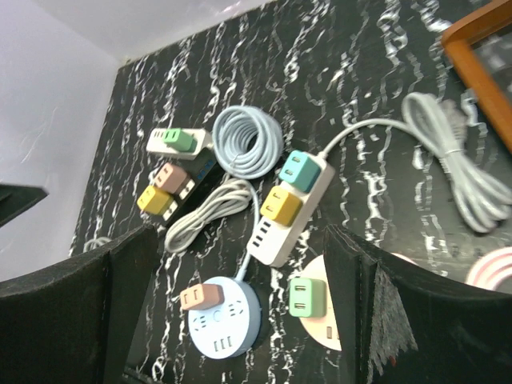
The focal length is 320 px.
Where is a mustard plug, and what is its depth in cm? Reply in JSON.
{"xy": [280, 206], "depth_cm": 37.6}
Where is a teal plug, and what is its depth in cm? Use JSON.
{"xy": [300, 170], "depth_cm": 37.5}
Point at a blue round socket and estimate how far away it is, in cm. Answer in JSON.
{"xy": [224, 328], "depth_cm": 42.3}
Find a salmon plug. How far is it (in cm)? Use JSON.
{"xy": [200, 298], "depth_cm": 40.2}
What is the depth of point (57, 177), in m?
0.761
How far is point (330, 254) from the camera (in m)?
0.136
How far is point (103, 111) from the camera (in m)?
0.851
